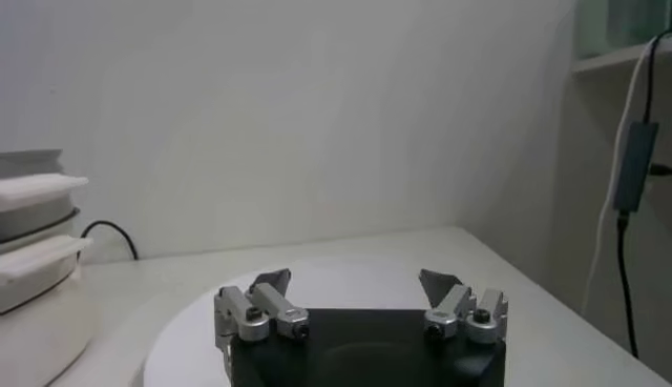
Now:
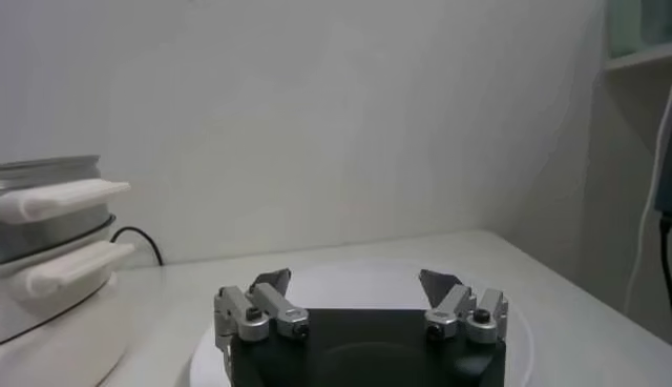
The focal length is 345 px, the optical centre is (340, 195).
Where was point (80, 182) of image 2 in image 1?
[35, 177]
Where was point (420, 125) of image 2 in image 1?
[393, 123]
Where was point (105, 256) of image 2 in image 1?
[62, 250]
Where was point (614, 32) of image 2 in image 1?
[582, 34]
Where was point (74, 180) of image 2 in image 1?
[29, 174]
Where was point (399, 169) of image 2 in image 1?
[372, 166]
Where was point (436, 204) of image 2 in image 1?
[409, 201]
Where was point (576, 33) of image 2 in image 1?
[546, 34]
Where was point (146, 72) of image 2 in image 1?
[118, 65]
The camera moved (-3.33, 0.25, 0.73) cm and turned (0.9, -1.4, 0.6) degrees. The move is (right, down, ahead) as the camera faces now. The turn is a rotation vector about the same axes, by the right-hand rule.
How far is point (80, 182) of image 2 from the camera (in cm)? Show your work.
In image 1: (35, 177)
Lens distortion: small
Without the rotation = (35, 177) rotated by (-0.9, 1.4, -0.6) degrees = (50, 186)
Parallax in x = 50 - 80 = -30 px
Pixels from centre = 50 - 340 = -290 px
Depth = (focal length * move right - pixels from centre * move ahead) / parallax = (345 * (-3.33) - (-290) * 0.73) / (-30) = (-1148.85 - (-211.7)) / (-30) = -937.15 / (-30) = 31.2 cm
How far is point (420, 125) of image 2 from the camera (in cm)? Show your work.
In image 1: (393, 123)
Lens distortion: small
Without the rotation = (393, 123) rotated by (-0.9, 1.4, -0.6) degrees = (401, 128)
Parallax in x = 401 - 420 = -19 px
Pixels from centre = 401 - 340 = 61 px
Depth = (focal length * move right - pixels from centre * move ahead) / parallax = (345 * (-3.33) - 61 * 0.73) / (-19) = (-1148.85 - 44.53) / (-19) = -1193.38 / (-19) = 62.8 cm
